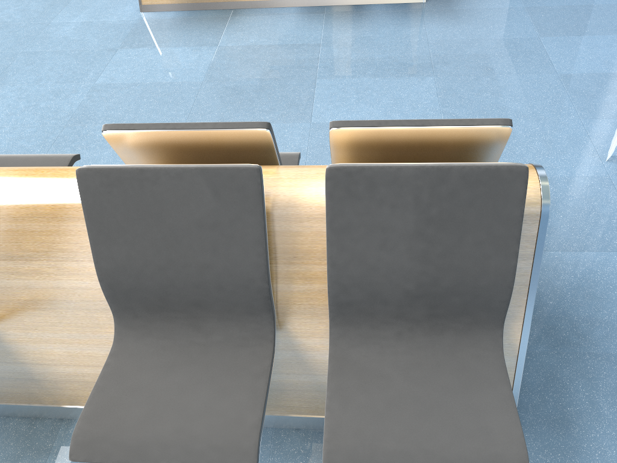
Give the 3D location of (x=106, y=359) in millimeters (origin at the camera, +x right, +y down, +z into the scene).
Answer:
(-655, 415, 1732)

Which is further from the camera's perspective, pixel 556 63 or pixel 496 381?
pixel 556 63

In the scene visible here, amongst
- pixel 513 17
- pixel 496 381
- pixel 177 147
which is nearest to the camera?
pixel 496 381

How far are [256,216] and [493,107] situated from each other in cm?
215

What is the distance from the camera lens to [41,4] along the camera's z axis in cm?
460

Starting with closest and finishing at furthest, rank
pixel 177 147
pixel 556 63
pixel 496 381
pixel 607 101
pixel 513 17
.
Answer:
pixel 496 381 → pixel 177 147 → pixel 607 101 → pixel 556 63 → pixel 513 17

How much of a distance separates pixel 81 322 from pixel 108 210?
462 millimetres

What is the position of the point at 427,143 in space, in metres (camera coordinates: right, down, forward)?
(0.33, -0.25, 1.50)

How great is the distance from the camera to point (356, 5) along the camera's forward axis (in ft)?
13.6

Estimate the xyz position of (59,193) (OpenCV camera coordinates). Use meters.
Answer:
(-0.70, -0.11, 1.51)

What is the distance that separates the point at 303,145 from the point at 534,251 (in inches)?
64.8

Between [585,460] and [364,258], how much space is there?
0.98 metres

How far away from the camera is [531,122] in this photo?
9.57 feet

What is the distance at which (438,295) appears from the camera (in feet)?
4.74

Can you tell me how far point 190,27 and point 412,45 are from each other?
1.69 m

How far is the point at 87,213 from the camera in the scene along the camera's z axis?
4.70 feet

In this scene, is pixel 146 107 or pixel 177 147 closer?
pixel 177 147

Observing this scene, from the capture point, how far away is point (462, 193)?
1.32 m

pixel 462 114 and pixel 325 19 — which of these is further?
pixel 325 19

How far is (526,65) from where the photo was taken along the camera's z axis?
3351 millimetres

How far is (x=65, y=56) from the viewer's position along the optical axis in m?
3.85

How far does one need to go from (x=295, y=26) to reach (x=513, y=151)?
2.00m

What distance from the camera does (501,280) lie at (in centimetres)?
140
